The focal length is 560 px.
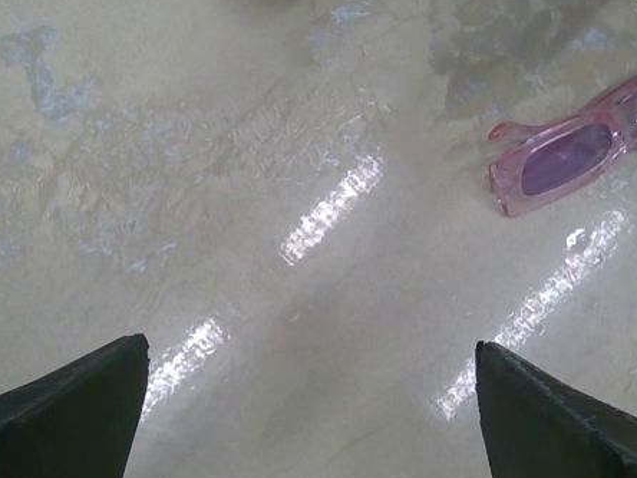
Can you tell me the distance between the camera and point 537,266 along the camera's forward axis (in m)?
0.287

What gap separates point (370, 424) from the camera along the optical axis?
0.277 meters

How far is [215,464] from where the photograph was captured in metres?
0.274

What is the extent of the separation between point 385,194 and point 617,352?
0.146m

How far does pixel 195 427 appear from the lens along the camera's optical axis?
0.277 m

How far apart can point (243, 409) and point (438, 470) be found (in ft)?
0.336

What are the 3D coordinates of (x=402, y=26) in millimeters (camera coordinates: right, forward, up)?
(46, 306, 115)

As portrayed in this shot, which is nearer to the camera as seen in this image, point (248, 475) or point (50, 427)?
point (50, 427)

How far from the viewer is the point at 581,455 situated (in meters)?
0.082

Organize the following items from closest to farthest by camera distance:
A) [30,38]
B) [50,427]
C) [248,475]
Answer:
[50,427]
[248,475]
[30,38]

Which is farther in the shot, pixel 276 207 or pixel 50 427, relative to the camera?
pixel 276 207

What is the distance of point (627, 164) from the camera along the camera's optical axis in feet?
0.966

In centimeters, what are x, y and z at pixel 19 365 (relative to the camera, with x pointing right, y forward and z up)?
(-15.0, 28.2, -6.3)

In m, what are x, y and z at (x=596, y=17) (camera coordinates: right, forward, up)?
(0.154, 0.306, 0.122)

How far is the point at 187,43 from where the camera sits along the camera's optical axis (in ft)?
1.000

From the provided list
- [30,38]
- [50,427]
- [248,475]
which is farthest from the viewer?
[30,38]

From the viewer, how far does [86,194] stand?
29.4cm

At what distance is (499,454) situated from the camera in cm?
12.2

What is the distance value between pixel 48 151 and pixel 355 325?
0.601 ft

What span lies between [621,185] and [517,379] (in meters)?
0.225

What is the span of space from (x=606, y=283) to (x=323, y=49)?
0.194 m

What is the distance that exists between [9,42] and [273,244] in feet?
0.584

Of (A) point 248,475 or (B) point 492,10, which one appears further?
(B) point 492,10
